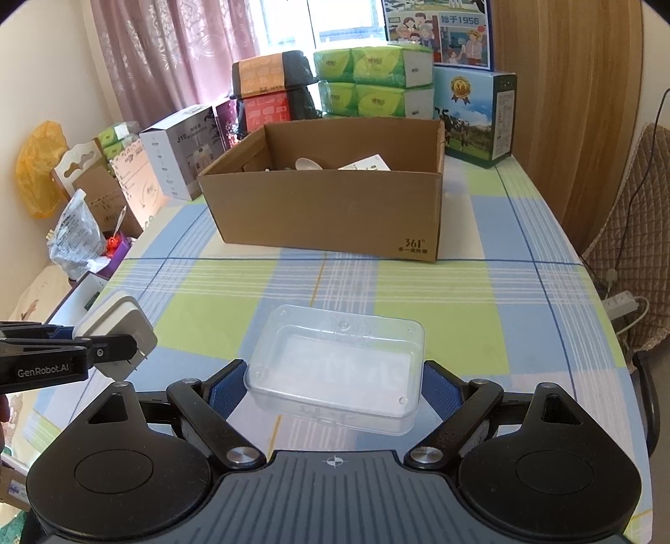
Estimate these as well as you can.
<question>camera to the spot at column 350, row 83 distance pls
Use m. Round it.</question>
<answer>0.54 meters.</answer>
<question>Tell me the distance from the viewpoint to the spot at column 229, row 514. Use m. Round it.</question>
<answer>0.04 meters.</answer>
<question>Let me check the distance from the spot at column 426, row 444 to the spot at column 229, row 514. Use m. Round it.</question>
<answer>0.04 meters.</answer>
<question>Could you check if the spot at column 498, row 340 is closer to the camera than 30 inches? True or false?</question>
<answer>True.</answer>
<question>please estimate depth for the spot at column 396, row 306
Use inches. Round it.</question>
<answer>14 inches.</answer>
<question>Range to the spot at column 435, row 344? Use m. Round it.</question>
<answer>0.31 meters.</answer>
